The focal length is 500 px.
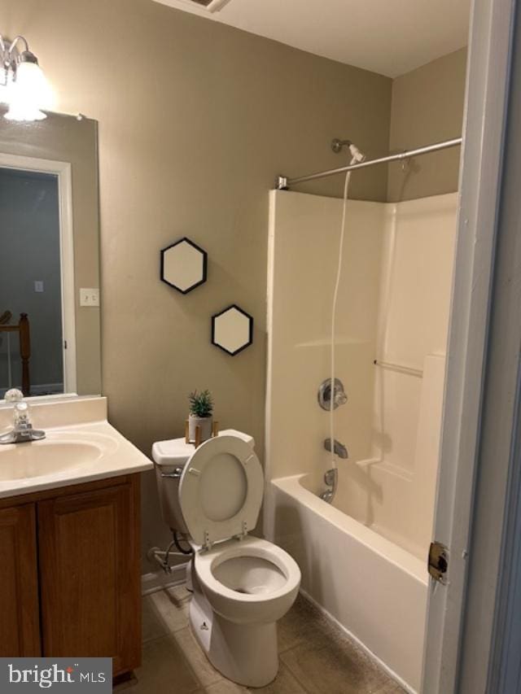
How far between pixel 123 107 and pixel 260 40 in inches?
29.7

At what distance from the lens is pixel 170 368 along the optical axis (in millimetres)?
2246

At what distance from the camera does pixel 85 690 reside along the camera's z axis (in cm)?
158

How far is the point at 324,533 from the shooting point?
215 cm

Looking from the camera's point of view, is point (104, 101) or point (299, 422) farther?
point (299, 422)

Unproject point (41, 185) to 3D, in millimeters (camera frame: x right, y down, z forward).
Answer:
(-841, -621, 1909)

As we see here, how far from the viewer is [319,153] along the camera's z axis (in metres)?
2.52

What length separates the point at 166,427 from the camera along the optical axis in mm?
2270

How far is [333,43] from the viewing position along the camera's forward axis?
2.33 meters

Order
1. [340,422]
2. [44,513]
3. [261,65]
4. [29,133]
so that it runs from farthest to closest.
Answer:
1. [340,422]
2. [261,65]
3. [29,133]
4. [44,513]

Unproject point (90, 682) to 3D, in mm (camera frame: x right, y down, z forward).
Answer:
(-553, 1092, 1622)

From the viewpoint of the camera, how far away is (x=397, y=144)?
2.72m

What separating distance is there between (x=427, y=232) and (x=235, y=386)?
1241 millimetres

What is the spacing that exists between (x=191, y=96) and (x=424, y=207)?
1.25 m

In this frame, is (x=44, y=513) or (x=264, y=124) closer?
(x=44, y=513)

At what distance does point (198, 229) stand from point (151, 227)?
0.22 metres

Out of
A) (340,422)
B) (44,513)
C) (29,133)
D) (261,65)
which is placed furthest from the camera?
(340,422)

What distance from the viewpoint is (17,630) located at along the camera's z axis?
1507 mm

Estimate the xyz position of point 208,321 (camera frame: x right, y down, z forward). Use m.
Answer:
(-0.24, -0.12, 2.32)

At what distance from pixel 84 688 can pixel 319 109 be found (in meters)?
2.59

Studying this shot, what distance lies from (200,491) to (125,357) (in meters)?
0.65

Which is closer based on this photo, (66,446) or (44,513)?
(44,513)

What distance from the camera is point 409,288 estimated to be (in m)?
2.63
